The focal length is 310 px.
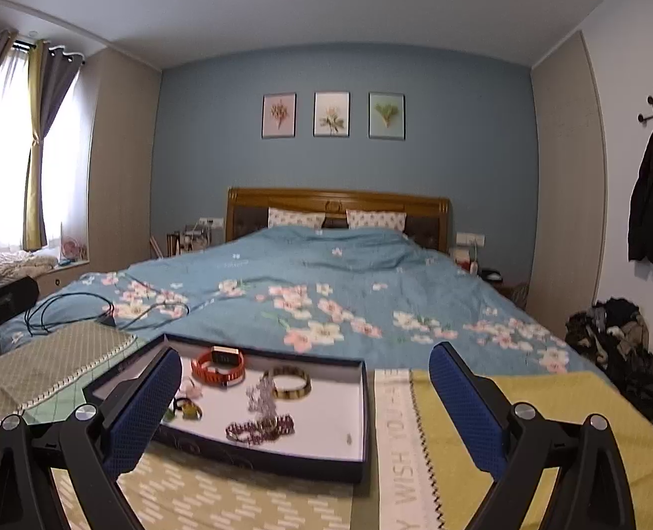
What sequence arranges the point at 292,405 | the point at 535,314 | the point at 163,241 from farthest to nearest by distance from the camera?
the point at 163,241 > the point at 535,314 > the point at 292,405

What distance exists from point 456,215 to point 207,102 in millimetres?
2444

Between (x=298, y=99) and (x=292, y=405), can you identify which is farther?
(x=298, y=99)

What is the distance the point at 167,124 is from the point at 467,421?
328.9 cm

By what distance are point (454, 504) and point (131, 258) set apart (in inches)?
120.15

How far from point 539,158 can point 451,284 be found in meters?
1.80

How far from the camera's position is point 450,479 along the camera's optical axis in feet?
0.70

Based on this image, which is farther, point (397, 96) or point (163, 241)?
point (163, 241)

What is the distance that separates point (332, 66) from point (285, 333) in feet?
8.04

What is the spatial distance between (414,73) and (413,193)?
106.4 cm

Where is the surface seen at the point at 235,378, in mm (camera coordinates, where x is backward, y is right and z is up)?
(-361, -114, -145)

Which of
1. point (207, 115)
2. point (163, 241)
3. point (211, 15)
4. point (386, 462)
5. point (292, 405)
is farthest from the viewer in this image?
point (163, 241)

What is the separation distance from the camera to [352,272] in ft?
4.70

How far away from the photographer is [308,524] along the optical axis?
170 mm

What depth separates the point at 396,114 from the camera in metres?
2.24

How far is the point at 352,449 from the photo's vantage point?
0.26 meters

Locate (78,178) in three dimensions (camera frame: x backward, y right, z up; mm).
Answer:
(-1862, -2056, 732)

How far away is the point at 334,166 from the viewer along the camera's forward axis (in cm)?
239.3

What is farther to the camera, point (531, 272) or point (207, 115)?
point (207, 115)

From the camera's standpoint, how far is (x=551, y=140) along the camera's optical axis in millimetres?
1845

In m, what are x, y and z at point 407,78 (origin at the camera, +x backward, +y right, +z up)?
(-2.172, 0.704, 1.555)

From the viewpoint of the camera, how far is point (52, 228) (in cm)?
182.6

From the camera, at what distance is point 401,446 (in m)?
0.27
